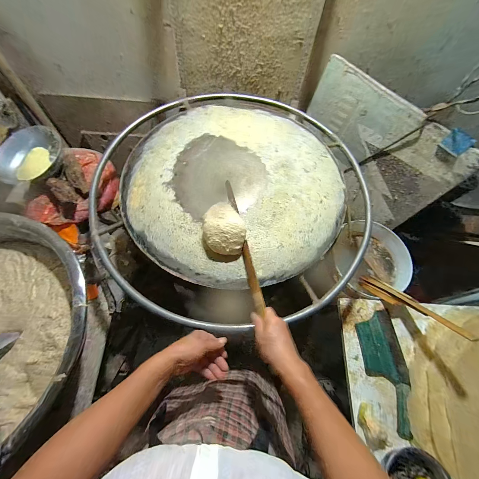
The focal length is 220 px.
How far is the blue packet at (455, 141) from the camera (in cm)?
65.4
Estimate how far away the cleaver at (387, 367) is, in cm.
63.3
